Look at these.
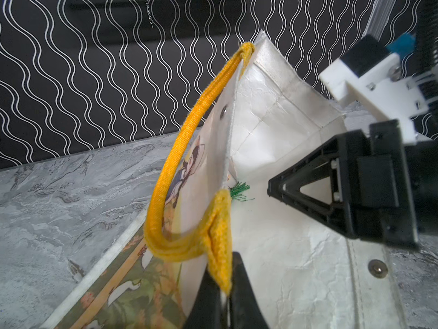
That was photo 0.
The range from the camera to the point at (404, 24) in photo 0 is 46.6 cm.
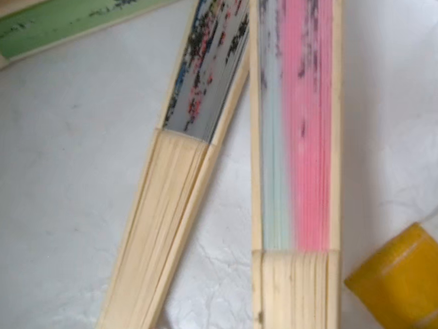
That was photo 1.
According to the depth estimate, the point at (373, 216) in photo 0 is 12.4 cm from the camera.
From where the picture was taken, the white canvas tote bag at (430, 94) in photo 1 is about 17.7 cm away.
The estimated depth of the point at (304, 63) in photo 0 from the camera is 55.2 cm.
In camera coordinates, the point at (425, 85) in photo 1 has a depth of 18.0 cm.
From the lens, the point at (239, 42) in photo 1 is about 19.0 cm away.
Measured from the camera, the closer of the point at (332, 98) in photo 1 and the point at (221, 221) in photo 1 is the point at (332, 98) in photo 1.
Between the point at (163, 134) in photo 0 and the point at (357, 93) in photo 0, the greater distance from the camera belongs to the point at (163, 134) in photo 0.
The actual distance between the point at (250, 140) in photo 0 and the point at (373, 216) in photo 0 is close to 17.1 cm.
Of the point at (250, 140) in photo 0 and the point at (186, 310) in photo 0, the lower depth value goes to the point at (186, 310) in photo 0.
